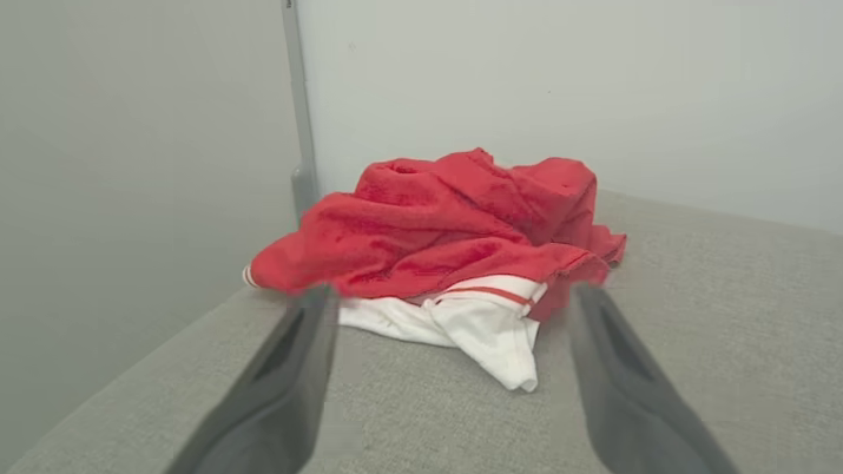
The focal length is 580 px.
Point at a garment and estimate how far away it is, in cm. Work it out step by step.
Position in the image: (456, 245)
Edges: (404, 339), (478, 149)
Apparent size = √((478 - 404)² + (339 - 149)²) = 204 px
True size ≈ 12.2 cm
Depth = focal length × true size / apparent size = 580 × 12.2 / 204 = 34.7 cm
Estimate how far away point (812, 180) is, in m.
0.64
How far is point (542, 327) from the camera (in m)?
0.34
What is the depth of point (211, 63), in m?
0.74
